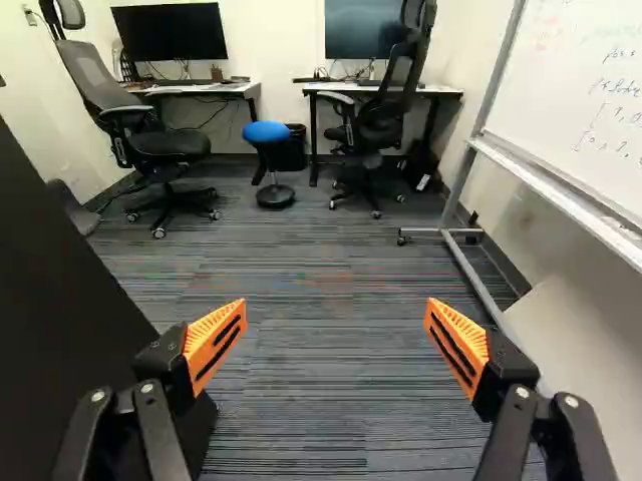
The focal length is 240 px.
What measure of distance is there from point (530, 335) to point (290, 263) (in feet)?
4.071

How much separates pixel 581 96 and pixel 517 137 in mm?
259

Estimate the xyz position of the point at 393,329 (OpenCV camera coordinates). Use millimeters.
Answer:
(310, 377, 1147)

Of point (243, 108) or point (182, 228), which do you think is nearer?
point (182, 228)

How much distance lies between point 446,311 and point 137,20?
2855 mm

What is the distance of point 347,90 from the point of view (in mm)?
1803

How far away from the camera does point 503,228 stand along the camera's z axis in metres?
1.419

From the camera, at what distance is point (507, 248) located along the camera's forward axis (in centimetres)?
138.0

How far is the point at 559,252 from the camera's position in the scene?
103.6cm

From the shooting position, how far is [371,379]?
3.199 ft

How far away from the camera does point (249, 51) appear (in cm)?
205.0

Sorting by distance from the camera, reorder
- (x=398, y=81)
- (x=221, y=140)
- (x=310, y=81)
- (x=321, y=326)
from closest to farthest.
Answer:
(x=321, y=326) < (x=398, y=81) < (x=310, y=81) < (x=221, y=140)

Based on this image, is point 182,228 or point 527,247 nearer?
point 527,247

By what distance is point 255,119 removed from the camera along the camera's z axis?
2248 millimetres

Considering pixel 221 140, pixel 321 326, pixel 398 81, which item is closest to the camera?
pixel 321 326

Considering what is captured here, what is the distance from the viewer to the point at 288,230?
5.769 ft

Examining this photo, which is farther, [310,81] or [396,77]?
[310,81]

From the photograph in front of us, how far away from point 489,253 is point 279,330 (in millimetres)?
1377

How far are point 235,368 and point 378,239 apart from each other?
1.155 m

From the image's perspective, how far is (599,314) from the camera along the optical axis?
756 mm

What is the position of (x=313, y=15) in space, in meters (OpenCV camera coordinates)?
(-0.126, -1.907, 1.899)

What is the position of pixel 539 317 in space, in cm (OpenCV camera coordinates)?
(87.2, 27.5, 97.6)

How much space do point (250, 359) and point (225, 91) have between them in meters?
1.860
